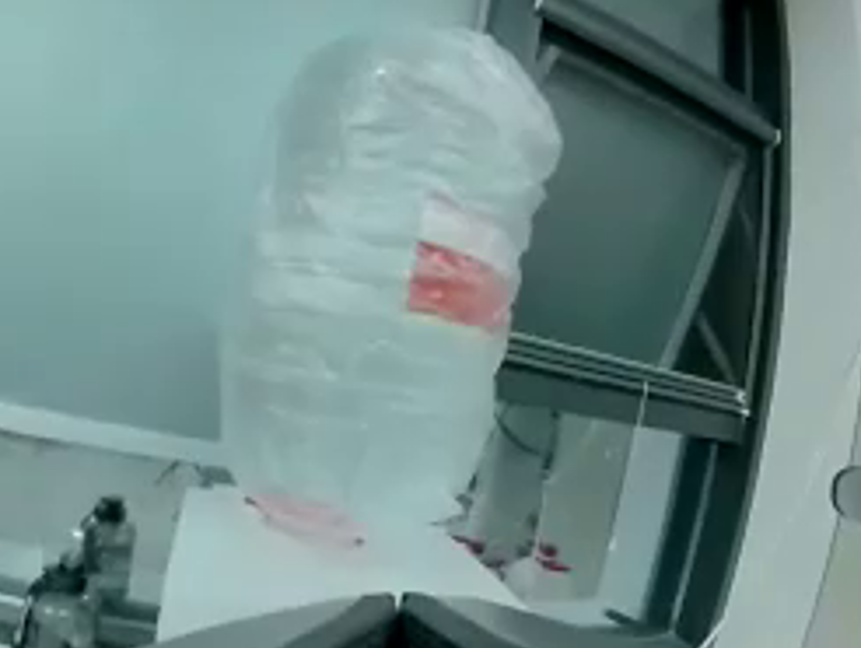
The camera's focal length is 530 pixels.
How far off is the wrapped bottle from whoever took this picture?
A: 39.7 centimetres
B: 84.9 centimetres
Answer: A
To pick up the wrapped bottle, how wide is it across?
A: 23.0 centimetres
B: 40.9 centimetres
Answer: A
